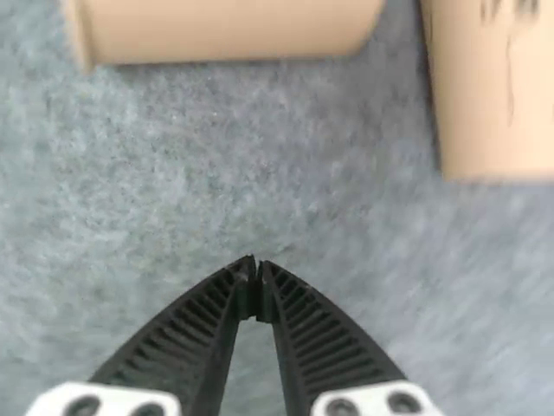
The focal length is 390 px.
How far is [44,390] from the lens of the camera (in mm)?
123

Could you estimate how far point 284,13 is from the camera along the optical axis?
111 mm

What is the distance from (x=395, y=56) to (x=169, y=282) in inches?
5.11

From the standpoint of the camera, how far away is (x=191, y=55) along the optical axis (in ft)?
0.383

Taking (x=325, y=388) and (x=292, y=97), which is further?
(x=292, y=97)

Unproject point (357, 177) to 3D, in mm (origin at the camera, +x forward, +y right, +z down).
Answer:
(159, 29, -13)

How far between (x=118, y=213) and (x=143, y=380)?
70 millimetres

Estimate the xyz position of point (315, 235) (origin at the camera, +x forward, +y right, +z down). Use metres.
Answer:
(0.152, 0.011, 0.010)

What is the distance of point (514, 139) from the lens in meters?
0.126

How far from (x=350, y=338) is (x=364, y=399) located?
2.0cm

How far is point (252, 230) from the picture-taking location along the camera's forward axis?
146 millimetres

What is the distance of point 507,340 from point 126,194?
17.1 cm

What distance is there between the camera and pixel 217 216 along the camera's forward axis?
143mm

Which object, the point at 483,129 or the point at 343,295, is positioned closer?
the point at 483,129

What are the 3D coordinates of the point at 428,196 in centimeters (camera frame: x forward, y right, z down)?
(16.8, 6.1, -0.5)

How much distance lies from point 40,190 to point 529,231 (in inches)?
7.95

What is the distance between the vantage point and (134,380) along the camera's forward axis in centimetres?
8.0

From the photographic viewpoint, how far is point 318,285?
0.151 m

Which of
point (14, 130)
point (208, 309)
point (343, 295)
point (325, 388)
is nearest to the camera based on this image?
point (325, 388)

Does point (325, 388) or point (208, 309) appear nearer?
point (325, 388)

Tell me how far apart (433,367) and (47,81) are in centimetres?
18.2

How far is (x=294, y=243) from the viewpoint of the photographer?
0.492 feet

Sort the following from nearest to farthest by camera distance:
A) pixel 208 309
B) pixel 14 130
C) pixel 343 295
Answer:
pixel 208 309 → pixel 14 130 → pixel 343 295
